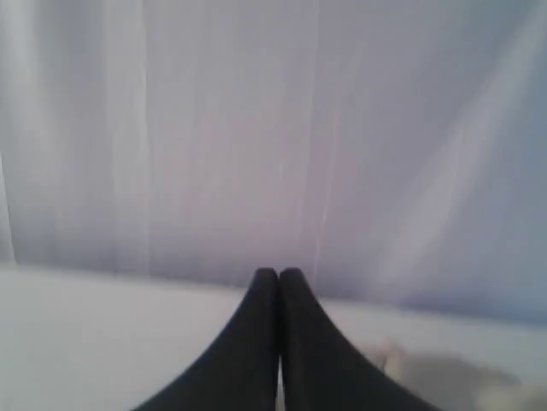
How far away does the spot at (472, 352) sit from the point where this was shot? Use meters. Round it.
It's roughly 0.69 meters from the lens.
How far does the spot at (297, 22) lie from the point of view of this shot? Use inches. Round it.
Estimated at 24 inches.
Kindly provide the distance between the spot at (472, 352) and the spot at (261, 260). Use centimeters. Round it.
Just about 38 centimeters.
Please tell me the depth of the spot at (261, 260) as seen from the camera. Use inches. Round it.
I'd estimate 31 inches.
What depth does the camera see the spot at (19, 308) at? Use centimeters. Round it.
That's 67 centimeters.
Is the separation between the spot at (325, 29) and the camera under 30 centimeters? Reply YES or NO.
NO
